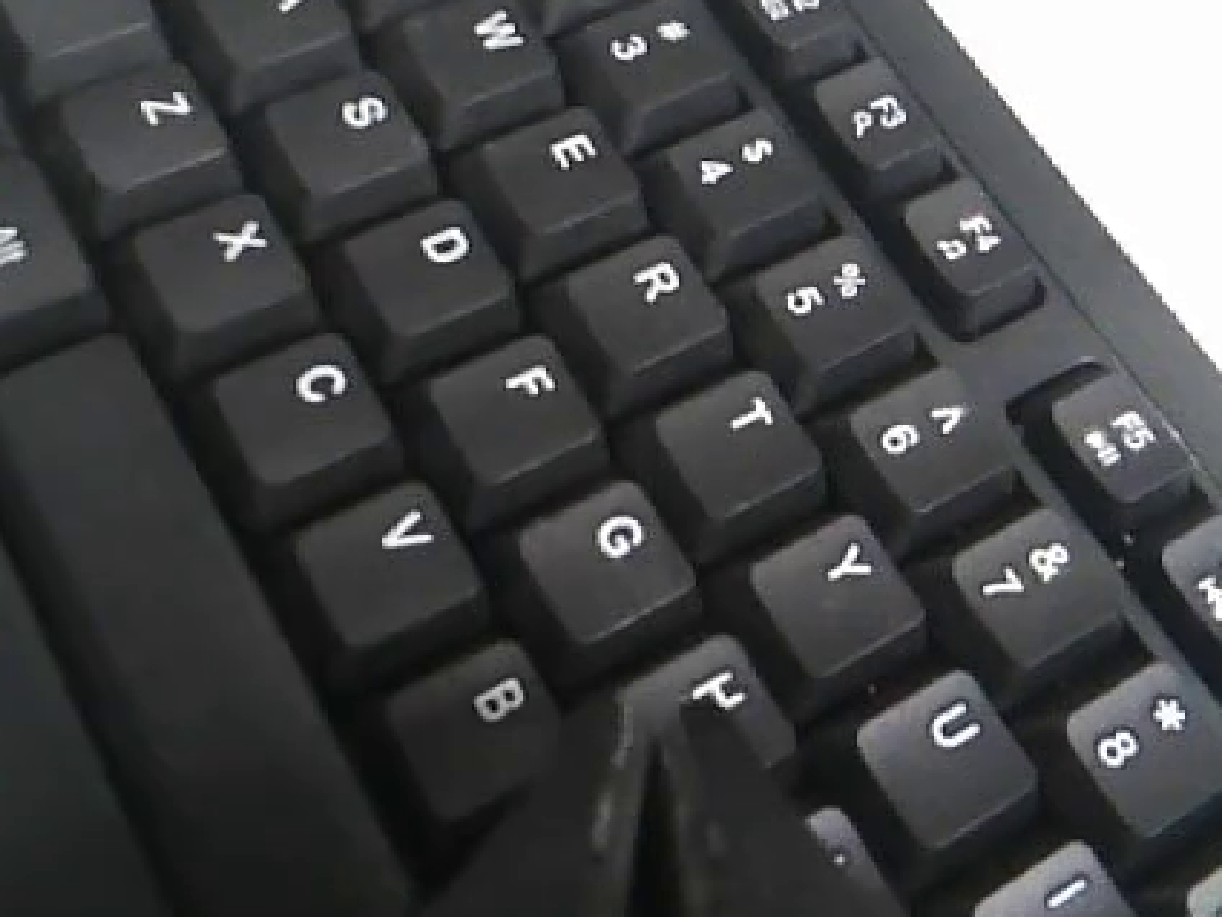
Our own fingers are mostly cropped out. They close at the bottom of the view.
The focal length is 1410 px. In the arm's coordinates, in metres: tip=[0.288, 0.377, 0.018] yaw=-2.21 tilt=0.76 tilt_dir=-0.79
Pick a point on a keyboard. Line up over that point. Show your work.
Keyboard: at (334, 311)
Spot straight below the gripper: (632, 894)
Gap right in the image ≈ -0.032 m
Gap up in the image ≈ 0.060 m
Image right, in the arm's axes = (cos(yaw), sin(yaw)) = (cos(-2.21), sin(-2.21)) = (-0.597, -0.803)
Image up, in the arm's axes = (-sin(yaw), cos(yaw)) = (0.803, -0.597)
Move = gap right × image right + gap up × image up = -0.032 × (-0.597, -0.803) + 0.060 × (0.803, -0.597) = (0.067, -0.010) m
Goal = tip + move = (0.288, 0.377) + (0.067, -0.010) = (0.355, 0.367) m
Distance to move = √(0.067² + (-0.010)²) = 0.068 m
Lined up already (within 0.02 m)? 0.068 ≥ 0.02, so no
